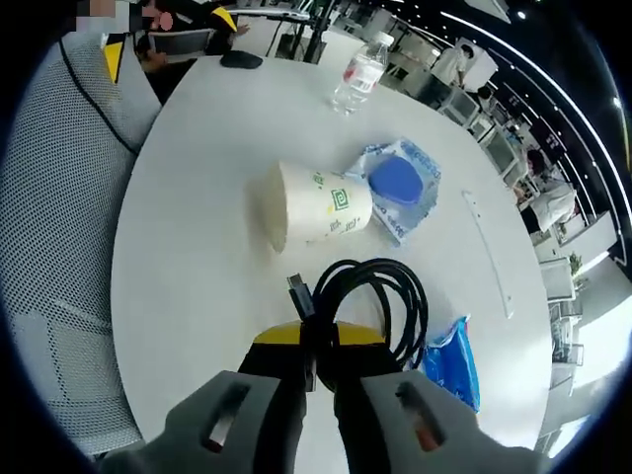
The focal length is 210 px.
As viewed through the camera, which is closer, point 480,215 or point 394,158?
point 394,158

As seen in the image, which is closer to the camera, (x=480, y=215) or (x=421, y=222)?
(x=421, y=222)

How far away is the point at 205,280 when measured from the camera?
0.147m

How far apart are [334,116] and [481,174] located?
534 mm

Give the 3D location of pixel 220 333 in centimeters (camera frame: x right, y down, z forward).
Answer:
(-7.4, 7.5, 13.3)

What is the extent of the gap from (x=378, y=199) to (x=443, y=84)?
3.603 m

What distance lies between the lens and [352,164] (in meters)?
0.269

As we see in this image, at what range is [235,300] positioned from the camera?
0.149 meters

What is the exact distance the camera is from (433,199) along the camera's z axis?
0.909 feet

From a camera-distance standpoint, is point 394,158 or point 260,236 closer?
point 260,236

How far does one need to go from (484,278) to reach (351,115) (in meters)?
0.382

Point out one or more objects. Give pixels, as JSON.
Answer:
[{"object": "coiled cable", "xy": [380, 301]}]

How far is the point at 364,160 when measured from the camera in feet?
0.869

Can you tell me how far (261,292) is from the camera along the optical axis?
0.159 m

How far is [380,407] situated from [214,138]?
11.00 inches

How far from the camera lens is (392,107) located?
45.2cm

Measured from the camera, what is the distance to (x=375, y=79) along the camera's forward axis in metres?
0.261

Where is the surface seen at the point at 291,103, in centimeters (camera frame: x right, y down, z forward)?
(-4.6, -21.9, 30.2)
